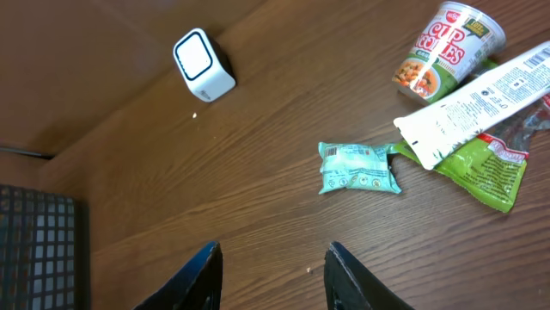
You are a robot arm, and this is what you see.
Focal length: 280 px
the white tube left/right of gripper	Right
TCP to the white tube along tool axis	0.249 m
